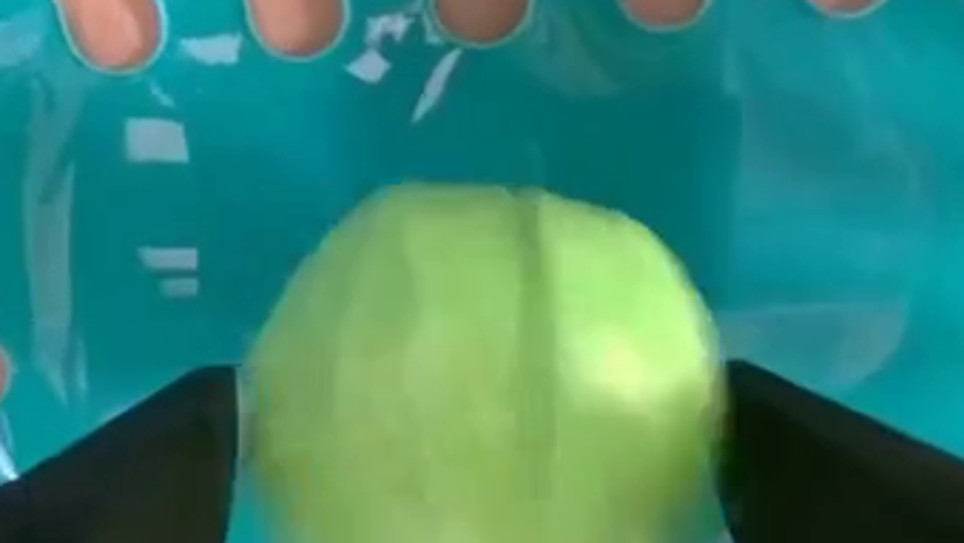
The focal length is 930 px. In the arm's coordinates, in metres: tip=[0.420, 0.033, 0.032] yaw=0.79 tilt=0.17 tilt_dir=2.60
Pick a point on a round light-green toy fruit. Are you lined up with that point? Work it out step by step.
Round light-green toy fruit: at (482, 371)
Going straight down, the gripper lands at: (486, 399)
Gap right in the image ≈ -0.001 m
Gap up in the image ≈ 0.007 m
Image right, in the arm's axes = (cos(yaw), sin(yaw)) = (cos(0.79), sin(0.79)) = (0.704, 0.710)
Image up, in the arm's axes = (-sin(yaw), cos(yaw)) = (-0.710, 0.704)
Move = gap right × image right + gap up × image up = -0.001 × (0.704, 0.710) + 0.007 × (-0.710, 0.704) = (-0.006, 0.004) m
New position = tip + move = (0.420, 0.033) + (-0.006, 0.004) = (0.414, 0.037) m
Length of the move = √((-0.006)² + 0.004²) = 0.007 m
Lined up (within 0.02 m)? 0.007 < 0.02, so yes
